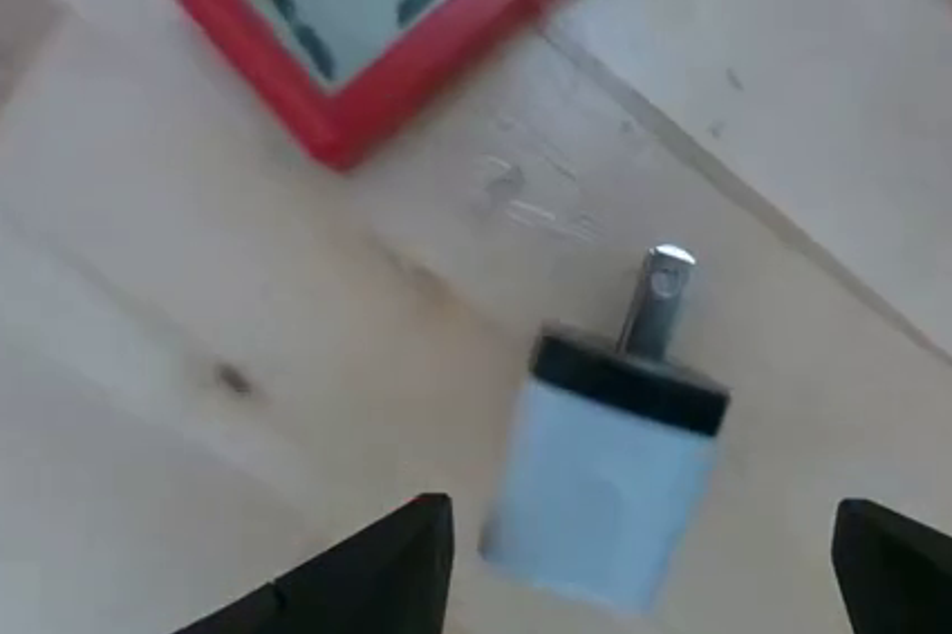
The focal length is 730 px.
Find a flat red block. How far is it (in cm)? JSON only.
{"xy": [366, 50], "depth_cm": 9.9}
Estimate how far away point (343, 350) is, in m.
0.116
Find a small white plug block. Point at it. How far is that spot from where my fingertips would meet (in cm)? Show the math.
Where the fingertips would meet: pixel (650, 527), depth: about 10.9 cm
Small white plug block: pixel (608, 462), depth: about 9.0 cm
Ahead = object depth - fingertip depth = 9.0 - 10.9 = -1.9 cm
Right of the fingertips: about -0.7 cm
Down from the fingertips: about -1.1 cm
Total distance = sqrt(ahead^2 + right^2 + down^2) = sqrt((-1.9)^2 + (-0.7)^2 + (-1.1)^2) = 2.3 cm
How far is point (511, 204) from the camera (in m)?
0.115
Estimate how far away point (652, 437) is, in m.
0.089
